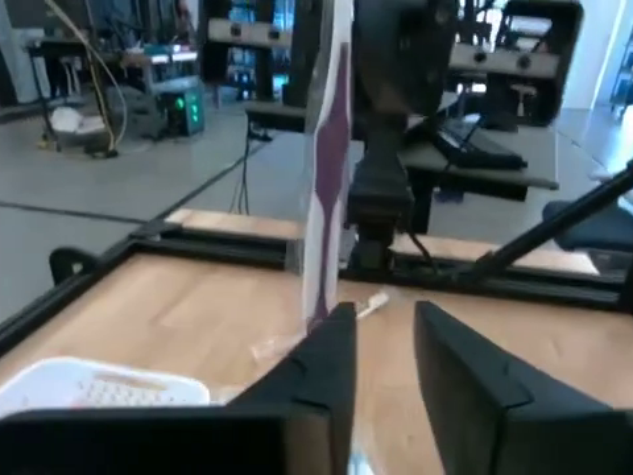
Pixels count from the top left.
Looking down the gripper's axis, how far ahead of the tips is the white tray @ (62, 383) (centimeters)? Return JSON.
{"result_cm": 17.0}
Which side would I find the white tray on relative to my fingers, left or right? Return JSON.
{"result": "left"}
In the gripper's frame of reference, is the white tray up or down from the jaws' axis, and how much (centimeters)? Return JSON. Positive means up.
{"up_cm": -15.7}
